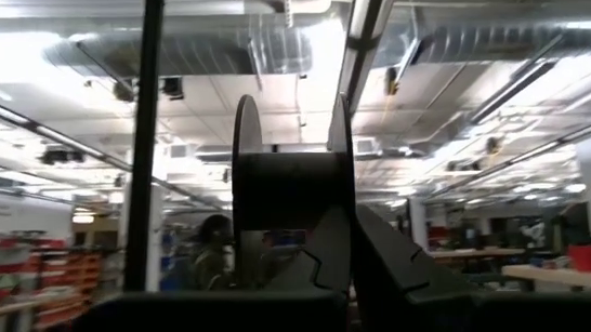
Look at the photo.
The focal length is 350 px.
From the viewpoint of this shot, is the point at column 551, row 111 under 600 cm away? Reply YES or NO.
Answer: YES
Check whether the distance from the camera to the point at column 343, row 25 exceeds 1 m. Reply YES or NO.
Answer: YES
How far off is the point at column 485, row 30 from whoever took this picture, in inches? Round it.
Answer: 100 in
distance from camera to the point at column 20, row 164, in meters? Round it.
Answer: 5.24 m
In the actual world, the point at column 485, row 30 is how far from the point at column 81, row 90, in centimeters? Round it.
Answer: 388 cm
